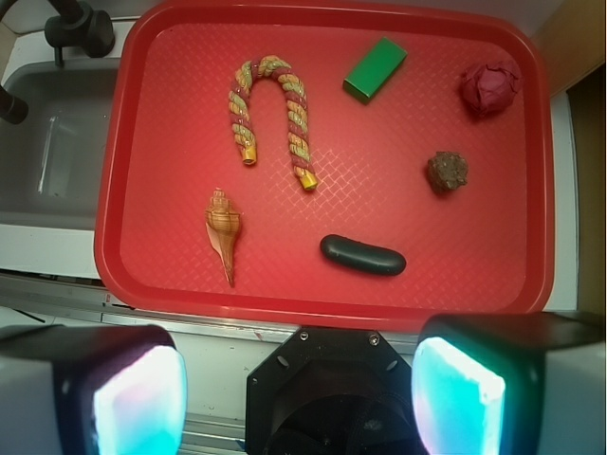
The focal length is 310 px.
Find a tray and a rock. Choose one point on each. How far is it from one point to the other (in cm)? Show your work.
Tray: pixel (143, 275), depth ≈ 27.9 cm
Rock: pixel (446, 172), depth ≈ 25.9 cm
Difference in the image plane ≈ 27.8 cm
Depth difference = 27.9 − 25.9 = 2.0 cm
Distance = √(difference in the image plane² + depth difference²) = √(27.8² + 2.0²) = 27.9 cm
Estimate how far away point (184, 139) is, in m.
0.289
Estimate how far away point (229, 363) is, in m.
0.277
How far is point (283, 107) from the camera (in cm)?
28.9
